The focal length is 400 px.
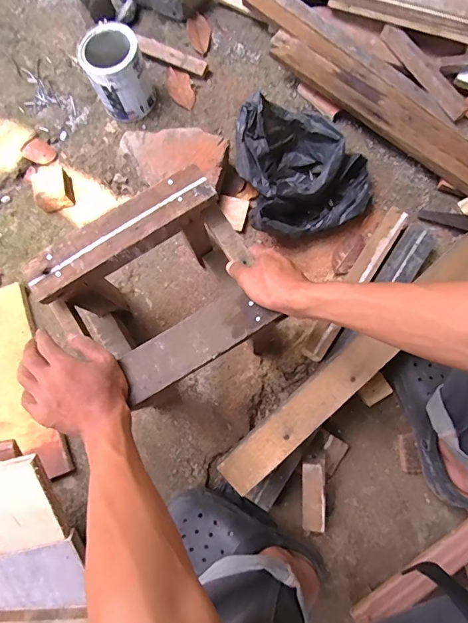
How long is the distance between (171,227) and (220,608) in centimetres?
44.3

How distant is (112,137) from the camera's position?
32.30 inches

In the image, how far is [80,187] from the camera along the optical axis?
0.797 metres

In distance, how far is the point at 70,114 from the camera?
83.7cm

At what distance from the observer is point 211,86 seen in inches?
32.61

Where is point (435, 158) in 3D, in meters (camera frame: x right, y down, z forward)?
(0.374, -0.284, 0.739)

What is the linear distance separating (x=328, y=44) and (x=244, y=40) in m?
0.180

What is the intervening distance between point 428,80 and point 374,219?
0.281 m

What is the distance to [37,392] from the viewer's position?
1.464 feet

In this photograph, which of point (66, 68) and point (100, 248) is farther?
point (66, 68)

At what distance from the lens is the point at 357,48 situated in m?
0.787

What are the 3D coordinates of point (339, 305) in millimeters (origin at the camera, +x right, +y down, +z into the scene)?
(108, -6, 409)

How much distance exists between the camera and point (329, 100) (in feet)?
2.534

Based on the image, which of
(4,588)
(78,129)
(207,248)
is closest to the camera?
(4,588)

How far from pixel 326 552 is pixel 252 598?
272mm

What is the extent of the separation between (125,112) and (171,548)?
2.551ft

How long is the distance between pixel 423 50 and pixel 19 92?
0.826m

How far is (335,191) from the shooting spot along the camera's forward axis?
2.475 feet

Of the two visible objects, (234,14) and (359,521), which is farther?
(234,14)

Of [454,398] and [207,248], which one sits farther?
[207,248]

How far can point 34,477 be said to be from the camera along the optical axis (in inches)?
17.22

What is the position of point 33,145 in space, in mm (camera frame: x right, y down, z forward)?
(-414, -342, 823)

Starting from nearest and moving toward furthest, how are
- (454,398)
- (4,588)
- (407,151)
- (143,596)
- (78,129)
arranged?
(143,596) → (4,588) → (454,398) → (407,151) → (78,129)
